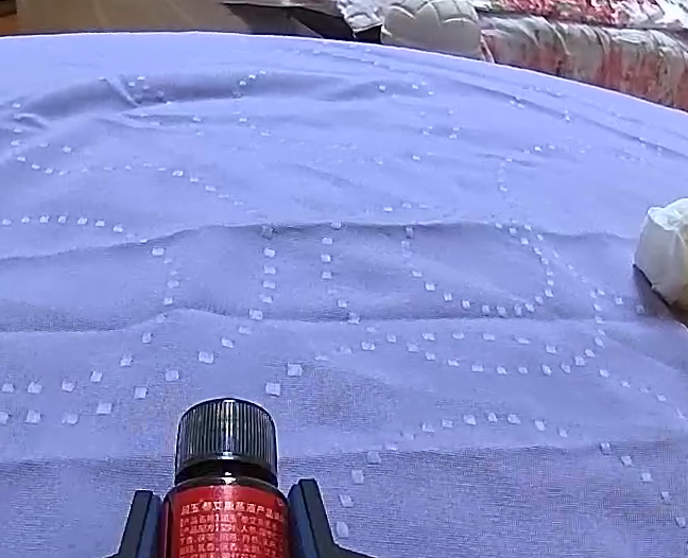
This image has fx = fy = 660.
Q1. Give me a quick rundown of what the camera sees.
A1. A small bottle with a dark ribbed cap and a red label sits between two black gripper jaws at the bottom of the frame. Most of the view is wrinkled lavender cloth with a pattern of small pale squares. A whitish object is at the right edge, with a pale rounded object and red-and-white floral fabric in the background.

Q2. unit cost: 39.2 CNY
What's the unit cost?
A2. The unit cost is 39.2 CNY.

Q3. the depth at the purple tablecloth at (3, 295)?
A3. From the viewpoint of this photo, the purple tablecloth at (3, 295) is 18.1cm away.

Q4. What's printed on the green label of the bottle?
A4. The label is red, not green, and it has light-coloured Chinese text on it.

Q5. Would the spot at (686, 285) be farther from the viewpoint than the spot at (515, 539)? Write 1 for yes and 0 for no.
A5. 1

Q6. Depth reading at the spot at (405, 411)?
A6. The spot at (405, 411) has a depth from the camera of 17.3cm.

Q7. Estimate depth: the spot at (248, 114).
A7. The depth of the spot at (248, 114) is 30.2cm.

